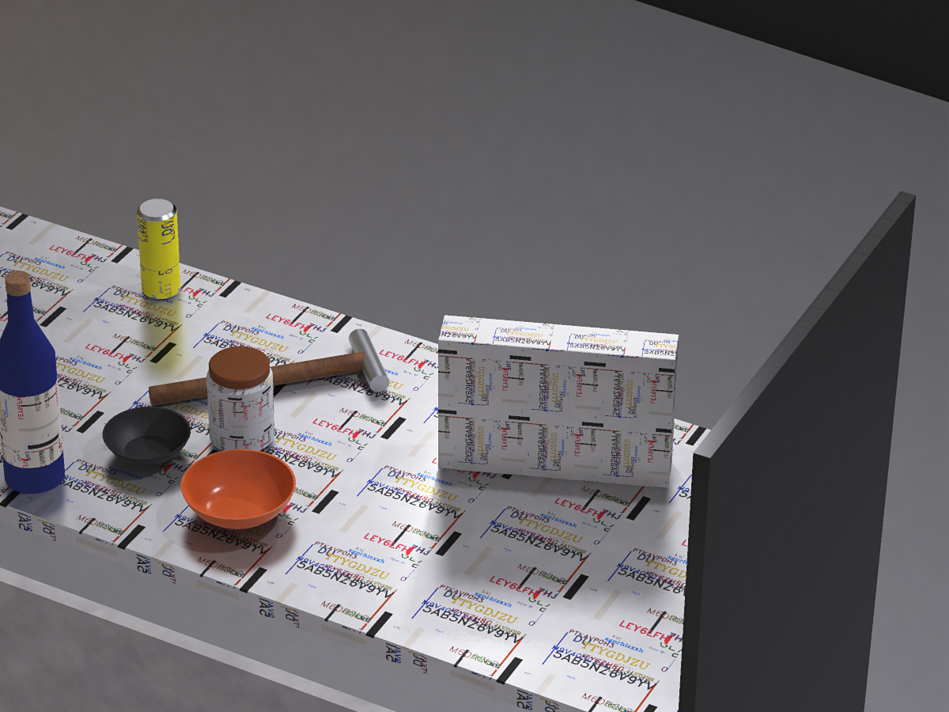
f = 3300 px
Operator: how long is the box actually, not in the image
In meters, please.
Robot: 0.29 m.
